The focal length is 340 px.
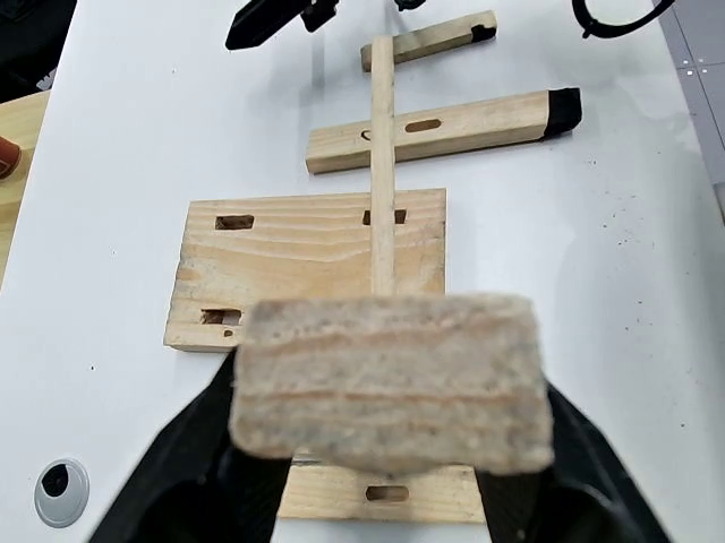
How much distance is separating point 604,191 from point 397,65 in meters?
0.235

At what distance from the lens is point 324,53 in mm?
374

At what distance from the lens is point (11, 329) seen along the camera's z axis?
0.360 m

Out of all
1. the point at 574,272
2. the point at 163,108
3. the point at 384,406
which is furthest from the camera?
the point at 163,108

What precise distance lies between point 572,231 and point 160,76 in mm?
486

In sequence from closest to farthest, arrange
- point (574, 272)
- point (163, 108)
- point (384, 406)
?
point (384, 406)
point (574, 272)
point (163, 108)

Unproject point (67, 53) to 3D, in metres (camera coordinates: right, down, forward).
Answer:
(-0.412, -0.328, 0.454)

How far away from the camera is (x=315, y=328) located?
0.061 m

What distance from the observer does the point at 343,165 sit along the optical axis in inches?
12.88

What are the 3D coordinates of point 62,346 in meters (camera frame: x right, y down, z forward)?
(-0.311, 0.051, 0.344)

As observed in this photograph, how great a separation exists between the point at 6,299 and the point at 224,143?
0.970ft

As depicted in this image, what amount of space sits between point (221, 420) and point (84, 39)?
650 mm

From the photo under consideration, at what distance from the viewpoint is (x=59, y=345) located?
1.133ft

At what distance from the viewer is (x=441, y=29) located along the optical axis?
335mm

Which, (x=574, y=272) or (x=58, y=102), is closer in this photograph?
(x=574, y=272)

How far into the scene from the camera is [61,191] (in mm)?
394

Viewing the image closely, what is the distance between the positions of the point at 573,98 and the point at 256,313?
33.2 cm

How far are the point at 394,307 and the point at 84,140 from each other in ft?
1.726

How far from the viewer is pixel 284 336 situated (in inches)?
2.39

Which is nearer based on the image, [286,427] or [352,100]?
[286,427]

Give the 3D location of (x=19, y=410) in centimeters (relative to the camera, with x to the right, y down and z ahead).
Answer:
(-35.1, 11.4, 33.6)

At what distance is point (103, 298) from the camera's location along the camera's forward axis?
1.146ft
